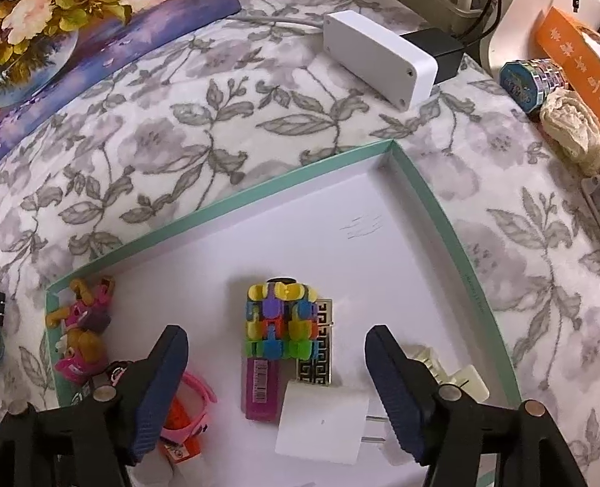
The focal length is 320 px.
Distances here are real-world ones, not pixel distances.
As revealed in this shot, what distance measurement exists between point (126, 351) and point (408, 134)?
276 mm

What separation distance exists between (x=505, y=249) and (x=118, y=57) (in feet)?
1.518

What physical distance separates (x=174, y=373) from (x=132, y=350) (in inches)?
5.46

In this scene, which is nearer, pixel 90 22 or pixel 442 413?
pixel 442 413

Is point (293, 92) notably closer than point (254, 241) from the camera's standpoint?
No

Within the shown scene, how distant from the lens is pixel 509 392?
0.148 meters

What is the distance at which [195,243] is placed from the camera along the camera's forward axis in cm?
22.1

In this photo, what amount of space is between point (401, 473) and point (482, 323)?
107 mm

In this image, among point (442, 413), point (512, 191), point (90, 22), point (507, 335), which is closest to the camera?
point (442, 413)

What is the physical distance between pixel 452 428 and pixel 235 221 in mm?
189

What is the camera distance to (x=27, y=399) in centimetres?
19.1

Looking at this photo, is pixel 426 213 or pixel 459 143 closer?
pixel 426 213

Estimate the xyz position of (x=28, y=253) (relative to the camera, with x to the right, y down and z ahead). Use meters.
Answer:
(-0.281, 0.009, 0.241)

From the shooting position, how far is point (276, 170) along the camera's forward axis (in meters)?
0.238

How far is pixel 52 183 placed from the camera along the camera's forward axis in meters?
0.261

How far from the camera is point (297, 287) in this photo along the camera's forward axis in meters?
0.163

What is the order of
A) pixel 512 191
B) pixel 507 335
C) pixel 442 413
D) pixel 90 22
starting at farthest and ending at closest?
pixel 90 22 → pixel 512 191 → pixel 507 335 → pixel 442 413

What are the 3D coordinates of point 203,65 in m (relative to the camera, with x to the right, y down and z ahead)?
(-0.100, -0.194, 0.294)

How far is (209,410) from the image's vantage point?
181 millimetres

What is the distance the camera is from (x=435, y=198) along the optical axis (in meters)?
0.184

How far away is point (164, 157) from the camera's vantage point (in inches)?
10.02

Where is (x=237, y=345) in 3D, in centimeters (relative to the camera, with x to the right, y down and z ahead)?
(-3.9, 6.6, 19.5)

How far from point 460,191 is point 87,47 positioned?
43.7cm
